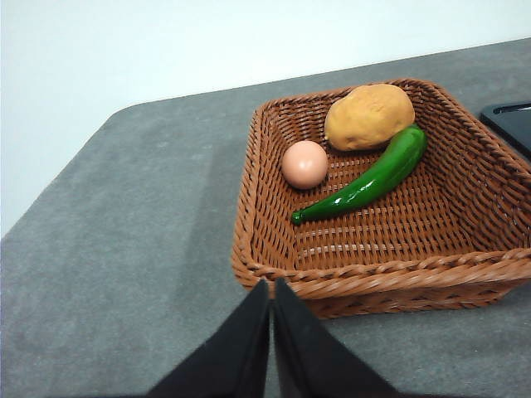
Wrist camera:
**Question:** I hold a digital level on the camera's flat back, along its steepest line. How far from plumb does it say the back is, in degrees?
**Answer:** 33

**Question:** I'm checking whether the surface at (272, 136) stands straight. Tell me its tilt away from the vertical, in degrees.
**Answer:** 25

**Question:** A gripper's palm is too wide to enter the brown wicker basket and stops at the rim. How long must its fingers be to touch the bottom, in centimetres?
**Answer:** 5.5

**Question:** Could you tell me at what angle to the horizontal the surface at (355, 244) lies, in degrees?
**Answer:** 2

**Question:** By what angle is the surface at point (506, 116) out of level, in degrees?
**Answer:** 6

